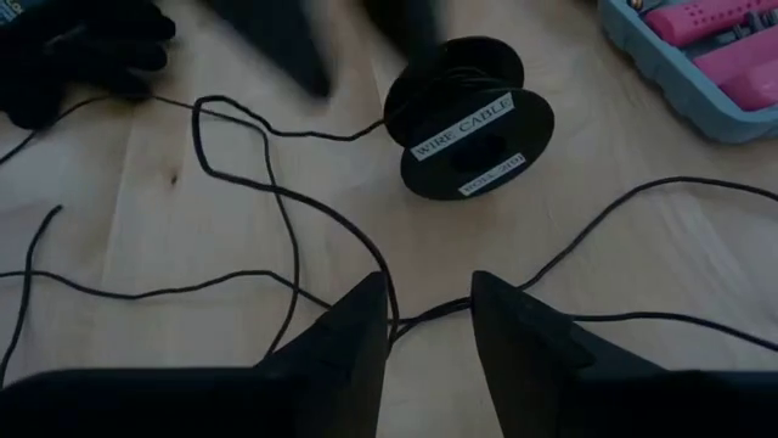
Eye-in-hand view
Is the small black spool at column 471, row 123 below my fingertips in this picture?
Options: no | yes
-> no
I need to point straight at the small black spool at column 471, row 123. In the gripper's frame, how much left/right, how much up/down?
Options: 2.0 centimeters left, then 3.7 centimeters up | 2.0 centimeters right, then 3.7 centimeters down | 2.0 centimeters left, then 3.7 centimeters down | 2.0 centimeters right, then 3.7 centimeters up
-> 2.0 centimeters right, then 3.7 centimeters up
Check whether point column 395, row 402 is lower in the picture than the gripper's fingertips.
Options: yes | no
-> yes
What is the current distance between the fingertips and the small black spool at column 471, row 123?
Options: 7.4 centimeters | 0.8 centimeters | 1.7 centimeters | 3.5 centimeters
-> 7.4 centimeters
